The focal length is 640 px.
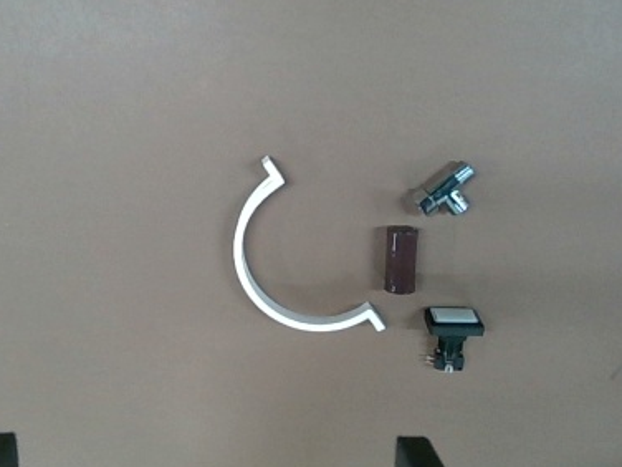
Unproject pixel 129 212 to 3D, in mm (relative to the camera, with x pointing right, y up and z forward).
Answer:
(-179, 20, 618)

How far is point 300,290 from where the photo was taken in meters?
0.644

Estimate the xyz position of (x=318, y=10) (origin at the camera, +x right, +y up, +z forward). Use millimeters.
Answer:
(6, 201, 582)

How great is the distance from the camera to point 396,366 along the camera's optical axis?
2.187ft

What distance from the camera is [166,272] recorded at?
0.634 metres

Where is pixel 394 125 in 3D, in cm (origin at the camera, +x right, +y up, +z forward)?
(7.7, 10.1, 60.9)

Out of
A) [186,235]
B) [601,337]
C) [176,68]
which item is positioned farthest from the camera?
[601,337]

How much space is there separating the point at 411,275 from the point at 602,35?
27.4cm

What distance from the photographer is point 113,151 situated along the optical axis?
60.4 centimetres

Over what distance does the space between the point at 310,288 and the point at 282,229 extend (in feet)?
0.220

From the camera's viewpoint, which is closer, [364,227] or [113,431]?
[364,227]

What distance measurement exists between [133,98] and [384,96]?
0.773 ft

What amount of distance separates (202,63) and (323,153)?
0.140 meters

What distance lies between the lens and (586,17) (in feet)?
1.948

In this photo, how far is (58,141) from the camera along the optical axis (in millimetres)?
599

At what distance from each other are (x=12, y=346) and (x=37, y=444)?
11.6 cm

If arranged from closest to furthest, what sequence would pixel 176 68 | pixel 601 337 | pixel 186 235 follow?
pixel 176 68, pixel 186 235, pixel 601 337

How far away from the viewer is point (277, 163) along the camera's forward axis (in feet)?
2.011

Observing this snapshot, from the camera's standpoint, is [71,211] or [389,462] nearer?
[71,211]

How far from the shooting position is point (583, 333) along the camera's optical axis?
0.665m

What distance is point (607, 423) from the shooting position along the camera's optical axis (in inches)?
27.12

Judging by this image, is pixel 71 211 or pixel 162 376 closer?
pixel 71 211

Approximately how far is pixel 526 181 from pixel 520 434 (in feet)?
0.873
